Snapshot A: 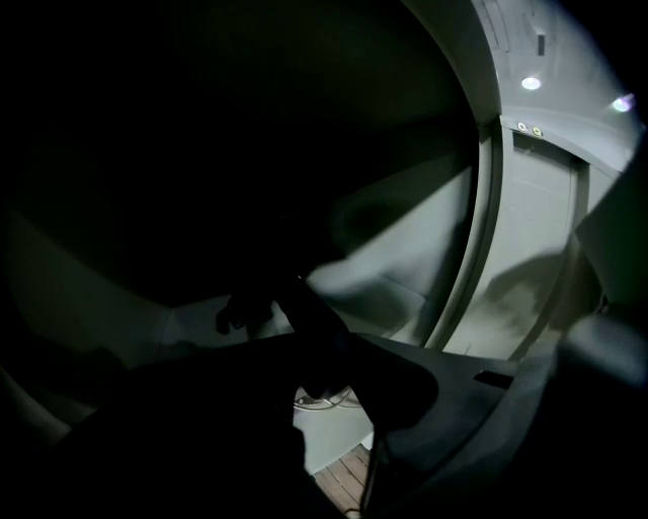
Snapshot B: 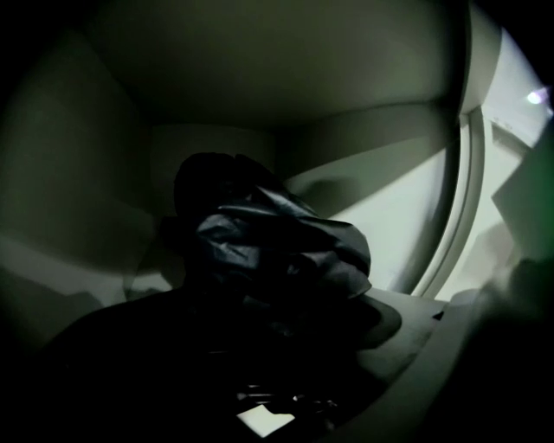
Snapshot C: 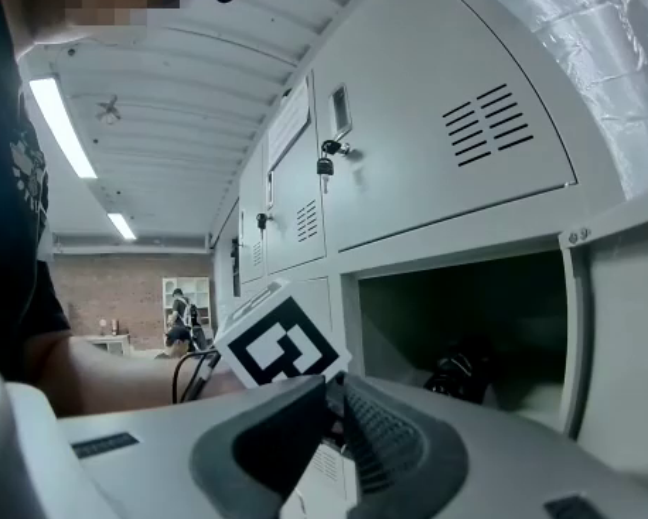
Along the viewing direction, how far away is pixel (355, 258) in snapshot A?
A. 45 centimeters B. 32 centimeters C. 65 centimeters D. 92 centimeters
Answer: B
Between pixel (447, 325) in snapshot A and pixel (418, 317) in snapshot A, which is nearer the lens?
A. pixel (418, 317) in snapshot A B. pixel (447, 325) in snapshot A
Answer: B
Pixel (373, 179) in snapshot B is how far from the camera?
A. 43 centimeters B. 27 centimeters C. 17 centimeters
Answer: C
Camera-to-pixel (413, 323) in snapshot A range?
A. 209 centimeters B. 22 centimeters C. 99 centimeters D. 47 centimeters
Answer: B
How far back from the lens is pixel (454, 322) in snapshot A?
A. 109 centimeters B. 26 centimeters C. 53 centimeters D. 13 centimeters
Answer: D
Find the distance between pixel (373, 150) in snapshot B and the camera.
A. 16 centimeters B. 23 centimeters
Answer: A
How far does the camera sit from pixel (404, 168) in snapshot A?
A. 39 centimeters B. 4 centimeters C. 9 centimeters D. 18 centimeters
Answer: D
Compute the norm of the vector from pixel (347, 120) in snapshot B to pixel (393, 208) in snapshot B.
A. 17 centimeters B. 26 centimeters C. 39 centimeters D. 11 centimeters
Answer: A
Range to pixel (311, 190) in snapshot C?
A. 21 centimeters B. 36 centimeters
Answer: B
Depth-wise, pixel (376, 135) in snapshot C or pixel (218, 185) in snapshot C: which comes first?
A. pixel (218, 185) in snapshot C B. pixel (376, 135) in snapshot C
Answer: B
